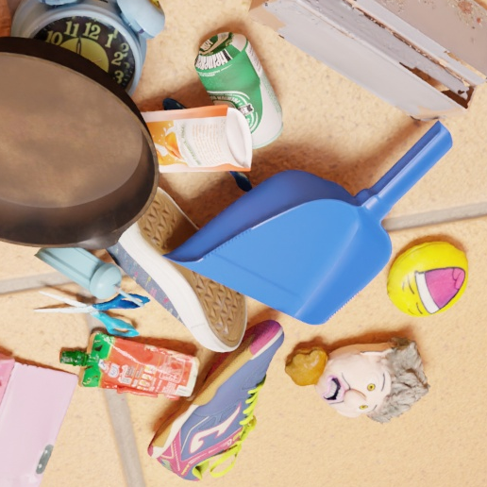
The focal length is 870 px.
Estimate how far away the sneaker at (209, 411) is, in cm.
99.7
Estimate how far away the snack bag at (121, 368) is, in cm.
97.7
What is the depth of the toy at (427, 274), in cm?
94.7
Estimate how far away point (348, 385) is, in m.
0.973
